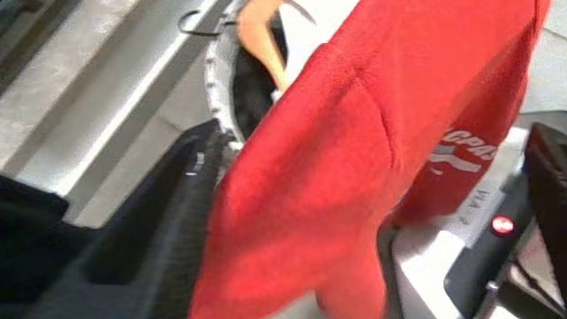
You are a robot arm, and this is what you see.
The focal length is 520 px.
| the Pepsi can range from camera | No Pepsi can visible |
| the basket observed depth | 32.7 inches |
